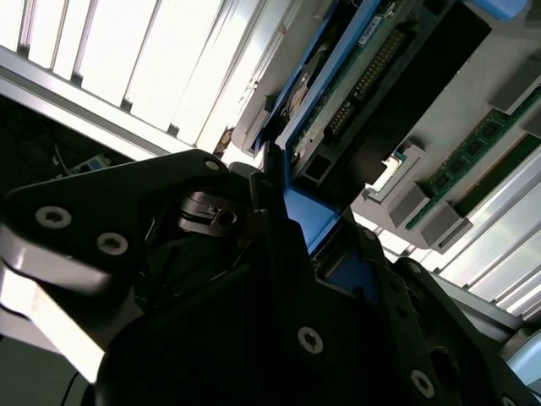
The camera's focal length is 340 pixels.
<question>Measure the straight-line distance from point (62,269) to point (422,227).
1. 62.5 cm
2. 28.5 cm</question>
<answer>2</answer>
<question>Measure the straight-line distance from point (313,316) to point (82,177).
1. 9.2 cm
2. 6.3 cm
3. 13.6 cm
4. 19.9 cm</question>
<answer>2</answer>
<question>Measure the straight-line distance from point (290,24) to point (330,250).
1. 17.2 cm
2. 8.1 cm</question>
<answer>1</answer>
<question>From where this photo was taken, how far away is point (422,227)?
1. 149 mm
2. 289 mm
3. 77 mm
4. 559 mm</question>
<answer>2</answer>
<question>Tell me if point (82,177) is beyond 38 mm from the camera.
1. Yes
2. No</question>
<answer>1</answer>
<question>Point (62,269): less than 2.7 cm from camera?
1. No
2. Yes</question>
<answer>1</answer>
